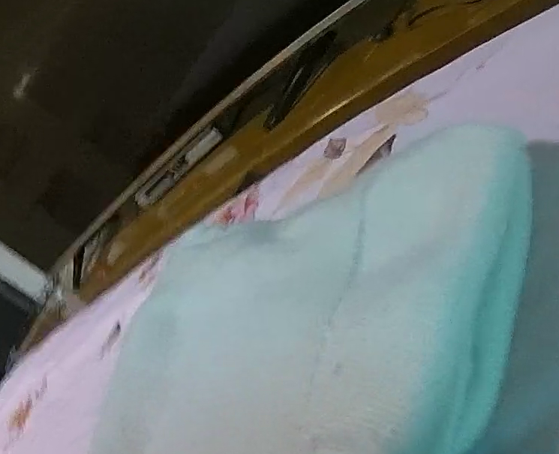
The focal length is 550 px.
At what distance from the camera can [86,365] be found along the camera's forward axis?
18.73 inches

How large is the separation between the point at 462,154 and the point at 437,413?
0.085m

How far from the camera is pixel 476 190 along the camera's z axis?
0.151 m

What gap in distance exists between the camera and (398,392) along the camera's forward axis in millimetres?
118

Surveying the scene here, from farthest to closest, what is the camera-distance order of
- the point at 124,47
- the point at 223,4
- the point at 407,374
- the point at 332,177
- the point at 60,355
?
the point at 124,47 → the point at 223,4 → the point at 60,355 → the point at 332,177 → the point at 407,374

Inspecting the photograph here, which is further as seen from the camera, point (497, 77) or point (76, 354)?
point (76, 354)

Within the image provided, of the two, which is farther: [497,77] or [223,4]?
[223,4]

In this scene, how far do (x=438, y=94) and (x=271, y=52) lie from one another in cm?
59.0

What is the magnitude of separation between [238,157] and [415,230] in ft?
2.419

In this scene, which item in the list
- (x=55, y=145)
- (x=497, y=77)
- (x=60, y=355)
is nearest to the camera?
(x=497, y=77)

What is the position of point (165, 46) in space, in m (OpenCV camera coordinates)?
(-0.186, -0.299, 0.882)

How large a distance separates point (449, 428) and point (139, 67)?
2.992 feet

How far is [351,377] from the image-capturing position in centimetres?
13.1

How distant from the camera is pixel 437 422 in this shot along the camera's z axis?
113 mm

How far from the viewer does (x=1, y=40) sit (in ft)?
3.063

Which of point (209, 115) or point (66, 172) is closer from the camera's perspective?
point (209, 115)

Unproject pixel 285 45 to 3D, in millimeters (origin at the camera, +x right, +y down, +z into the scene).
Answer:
(5, -277, 830)

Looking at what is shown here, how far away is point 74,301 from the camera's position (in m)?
1.286

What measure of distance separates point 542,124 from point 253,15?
0.675 meters

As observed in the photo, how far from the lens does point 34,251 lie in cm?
141.8

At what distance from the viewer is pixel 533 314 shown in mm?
144

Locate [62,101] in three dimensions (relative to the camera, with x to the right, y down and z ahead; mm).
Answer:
(-413, -255, 1018)

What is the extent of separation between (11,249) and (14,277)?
74.9cm
